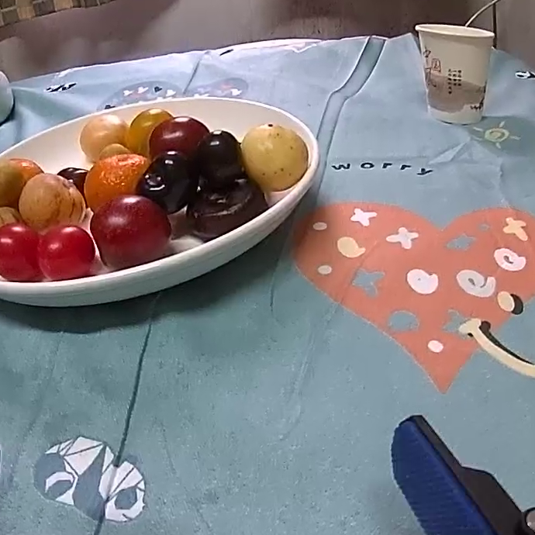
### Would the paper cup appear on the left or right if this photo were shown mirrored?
Left.

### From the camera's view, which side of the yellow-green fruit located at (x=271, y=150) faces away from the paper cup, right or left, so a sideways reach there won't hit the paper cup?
Left.

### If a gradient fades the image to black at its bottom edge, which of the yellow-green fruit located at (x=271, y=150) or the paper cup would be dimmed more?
The yellow-green fruit.

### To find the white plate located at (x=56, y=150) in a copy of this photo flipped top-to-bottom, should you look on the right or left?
Left.

